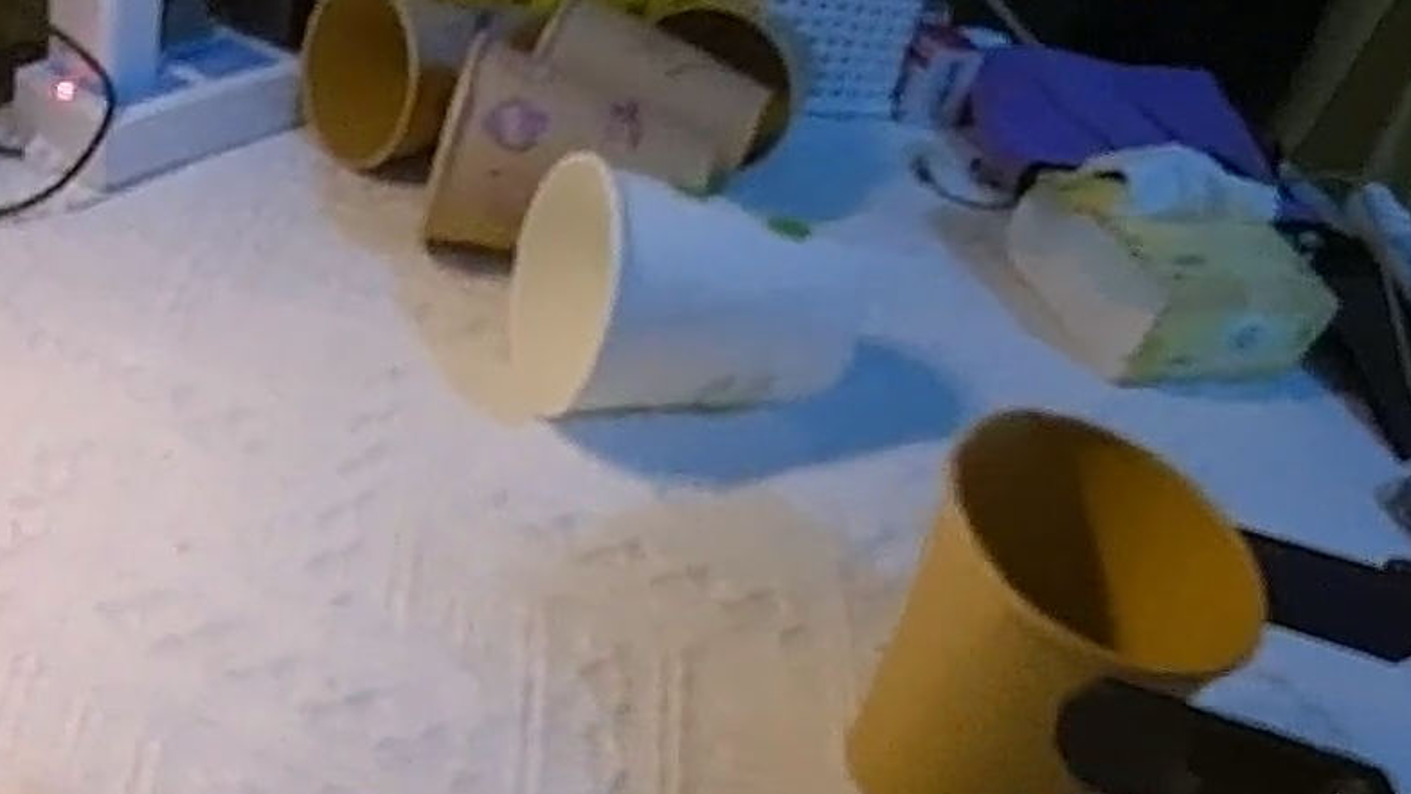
A string stretched from the brown paper cup at column 387, row 51 to the plain tan paper cup at column 1078, row 562 would measure 0.300 m.
The longest visible dimension of the white cup at column 648, row 294 is 0.096 m.
Between the brown paper cup at column 387, row 51 and the plain tan paper cup at column 1078, row 562, the one that comes first in depth is the plain tan paper cup.
To grasp the white cup at column 648, row 294, the gripper must open about 0.057 m.
